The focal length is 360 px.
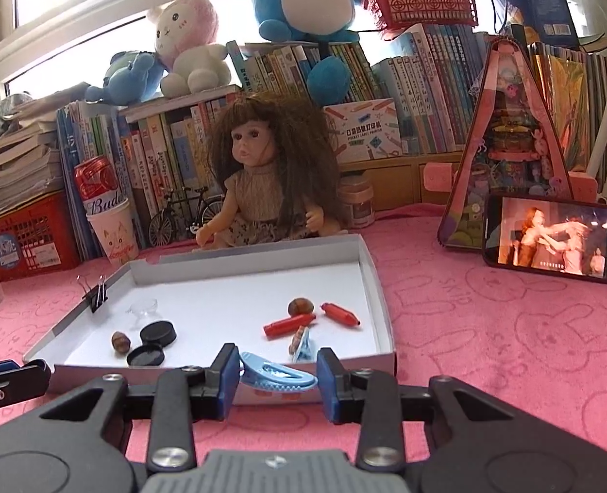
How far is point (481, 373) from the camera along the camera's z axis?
8.55 inches

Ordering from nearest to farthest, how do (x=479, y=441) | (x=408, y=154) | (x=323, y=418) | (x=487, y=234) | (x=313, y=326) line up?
(x=479, y=441)
(x=323, y=418)
(x=313, y=326)
(x=487, y=234)
(x=408, y=154)

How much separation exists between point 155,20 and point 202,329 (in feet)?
2.27

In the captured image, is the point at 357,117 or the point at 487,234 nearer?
the point at 487,234

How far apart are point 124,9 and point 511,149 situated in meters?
0.82

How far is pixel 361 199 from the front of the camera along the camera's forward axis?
20.80 inches

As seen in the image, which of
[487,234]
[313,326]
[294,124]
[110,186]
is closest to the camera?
[313,326]

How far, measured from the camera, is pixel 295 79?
586 millimetres

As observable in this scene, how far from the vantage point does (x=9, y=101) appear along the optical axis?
583 mm

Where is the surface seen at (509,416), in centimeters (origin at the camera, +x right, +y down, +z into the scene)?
(4.6, 3.6, 6.4)

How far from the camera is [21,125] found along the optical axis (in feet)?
1.84

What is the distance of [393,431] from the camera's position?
0.210ft

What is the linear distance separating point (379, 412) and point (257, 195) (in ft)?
1.51

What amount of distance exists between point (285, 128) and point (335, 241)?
6.50 inches

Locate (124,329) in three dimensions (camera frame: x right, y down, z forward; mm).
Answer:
(-185, 85, 336)

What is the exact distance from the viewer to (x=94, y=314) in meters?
0.35

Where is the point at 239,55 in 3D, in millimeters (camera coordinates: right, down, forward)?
(-104, -333, 557)

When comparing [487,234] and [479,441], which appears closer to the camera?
[479,441]

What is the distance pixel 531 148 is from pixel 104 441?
443 mm

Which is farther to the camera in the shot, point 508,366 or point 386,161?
point 386,161

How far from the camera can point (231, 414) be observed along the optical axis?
218 millimetres

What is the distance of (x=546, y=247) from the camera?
0.32m

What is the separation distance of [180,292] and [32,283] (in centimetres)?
39.0
